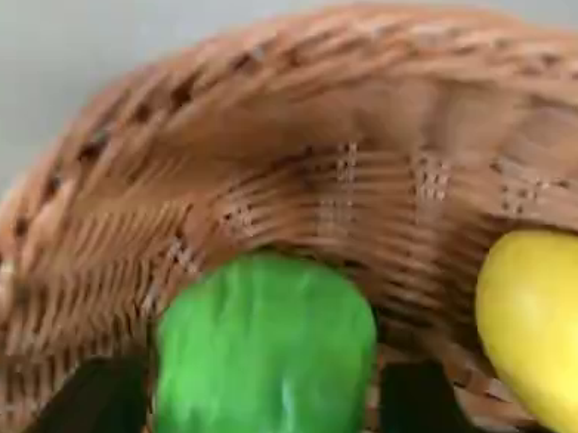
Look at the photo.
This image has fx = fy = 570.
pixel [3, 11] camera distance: 0.200 meters.
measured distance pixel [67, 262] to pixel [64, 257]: 0.003 meters.
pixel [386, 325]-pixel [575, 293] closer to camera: Pixel [575, 293].
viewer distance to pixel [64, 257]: 0.166 meters.
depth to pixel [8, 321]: 0.158 meters.
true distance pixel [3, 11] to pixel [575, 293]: 0.206 meters.
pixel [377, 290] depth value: 0.204 meters.
